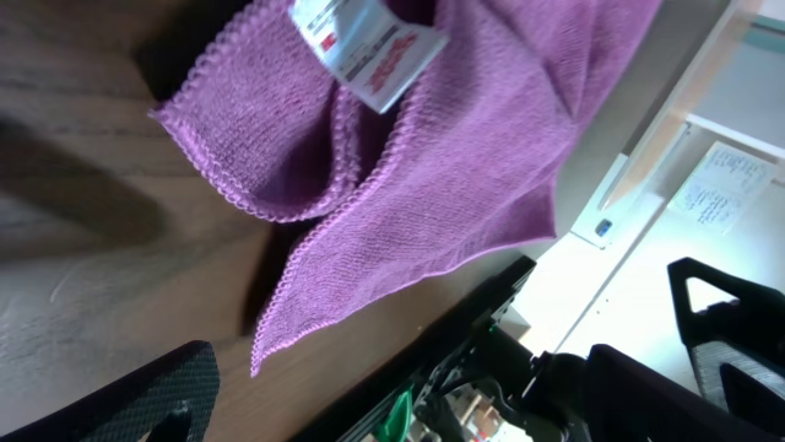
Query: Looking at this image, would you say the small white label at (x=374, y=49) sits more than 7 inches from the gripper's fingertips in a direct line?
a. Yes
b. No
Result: b. No
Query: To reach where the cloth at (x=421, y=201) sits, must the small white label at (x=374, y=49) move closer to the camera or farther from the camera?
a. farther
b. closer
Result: a. farther
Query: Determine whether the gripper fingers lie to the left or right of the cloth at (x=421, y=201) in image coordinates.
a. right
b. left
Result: b. left
